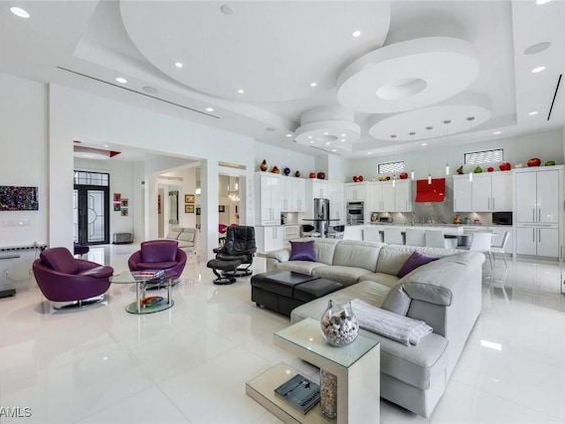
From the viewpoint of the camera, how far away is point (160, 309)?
3.76 metres

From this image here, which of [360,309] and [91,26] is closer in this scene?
[360,309]

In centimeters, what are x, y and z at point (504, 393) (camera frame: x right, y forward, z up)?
(167, 208, -136)

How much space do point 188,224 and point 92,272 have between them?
23.5 ft

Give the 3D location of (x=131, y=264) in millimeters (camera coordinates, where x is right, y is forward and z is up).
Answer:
(-2705, 4892, -935)

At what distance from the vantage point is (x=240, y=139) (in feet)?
25.2

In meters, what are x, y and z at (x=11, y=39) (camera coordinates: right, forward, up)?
(-3.43, 3.44, 2.18)

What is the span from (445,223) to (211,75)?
326 inches

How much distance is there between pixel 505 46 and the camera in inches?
154

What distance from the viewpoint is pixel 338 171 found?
10761mm

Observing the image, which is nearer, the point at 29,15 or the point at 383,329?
the point at 383,329

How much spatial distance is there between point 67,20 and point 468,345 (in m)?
5.64

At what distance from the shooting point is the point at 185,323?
332 centimetres

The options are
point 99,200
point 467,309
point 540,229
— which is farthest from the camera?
point 99,200

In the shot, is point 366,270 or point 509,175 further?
point 509,175

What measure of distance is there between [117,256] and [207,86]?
20.1ft

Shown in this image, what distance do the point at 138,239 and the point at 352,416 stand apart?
11.5 m

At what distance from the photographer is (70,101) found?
4812 millimetres

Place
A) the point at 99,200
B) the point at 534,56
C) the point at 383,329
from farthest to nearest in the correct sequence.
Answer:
the point at 99,200, the point at 534,56, the point at 383,329

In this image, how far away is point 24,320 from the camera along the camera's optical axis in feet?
11.1

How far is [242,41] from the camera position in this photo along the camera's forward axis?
10.6 feet

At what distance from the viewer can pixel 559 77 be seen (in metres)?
4.00

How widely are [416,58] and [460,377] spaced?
10.9 ft
